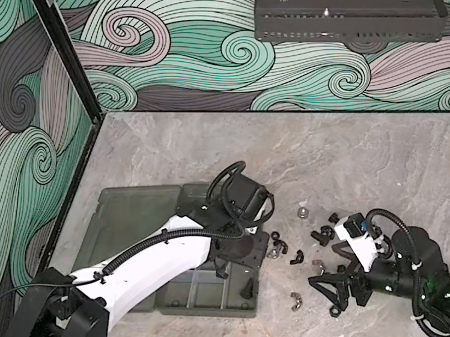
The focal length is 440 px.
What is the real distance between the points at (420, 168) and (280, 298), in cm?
49.0
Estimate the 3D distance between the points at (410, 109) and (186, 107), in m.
0.649
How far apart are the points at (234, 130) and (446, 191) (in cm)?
57.2
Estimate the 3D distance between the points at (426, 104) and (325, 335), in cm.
72.2
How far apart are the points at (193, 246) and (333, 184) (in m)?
0.564
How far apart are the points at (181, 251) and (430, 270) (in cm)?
36.0
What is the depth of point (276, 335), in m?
0.850
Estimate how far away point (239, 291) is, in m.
0.904
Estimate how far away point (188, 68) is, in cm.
117.9
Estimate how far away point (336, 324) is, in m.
0.864
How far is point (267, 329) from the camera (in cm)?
85.6
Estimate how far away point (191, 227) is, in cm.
58.5
